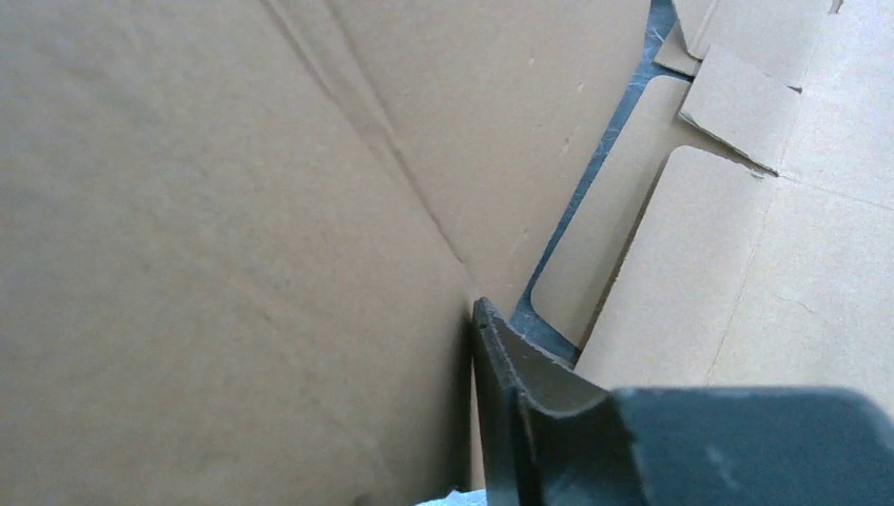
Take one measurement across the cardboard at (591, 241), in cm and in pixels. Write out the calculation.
True span: about 13.3 cm
Endpoints: (534, 308), (691, 127)
Span in the image = sqrt((691 - 534)^2 + (308 - 127)^2) = 240 px
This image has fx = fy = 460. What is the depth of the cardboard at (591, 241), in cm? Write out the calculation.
Distance = focal length * true span / span in the image = 460 * 13.3 / 240 = 25.5 cm
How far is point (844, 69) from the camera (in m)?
0.253
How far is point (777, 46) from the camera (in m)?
0.265
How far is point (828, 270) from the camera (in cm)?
21.5
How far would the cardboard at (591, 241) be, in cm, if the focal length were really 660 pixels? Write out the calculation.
Distance = focal length * true span / span in the image = 660 * 13.3 / 240 = 36.6 cm
